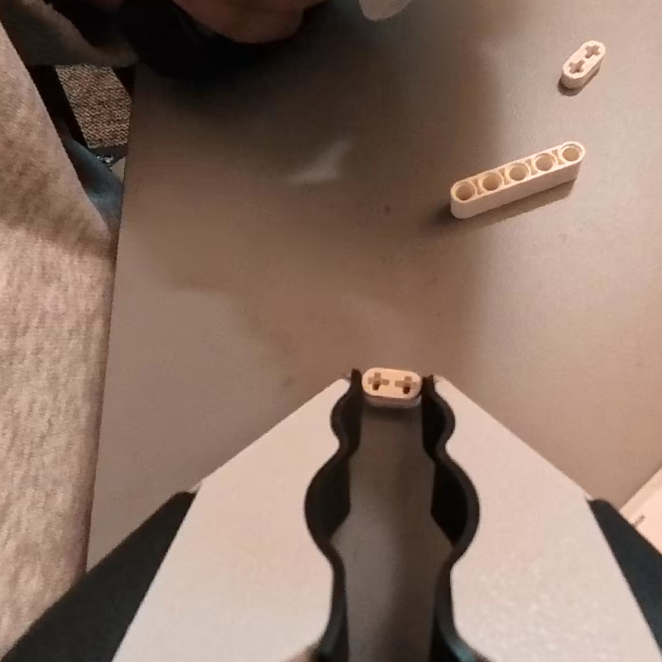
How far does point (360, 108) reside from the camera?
0.656 ft

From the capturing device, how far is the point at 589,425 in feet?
0.473

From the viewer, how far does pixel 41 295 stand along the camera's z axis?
18.1cm

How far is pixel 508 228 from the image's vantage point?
17.3 centimetres

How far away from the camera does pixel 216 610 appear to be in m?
0.072

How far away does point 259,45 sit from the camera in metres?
0.218

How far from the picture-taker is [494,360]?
0.514ft

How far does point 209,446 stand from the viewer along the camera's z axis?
161mm

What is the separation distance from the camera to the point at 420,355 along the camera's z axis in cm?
16.1
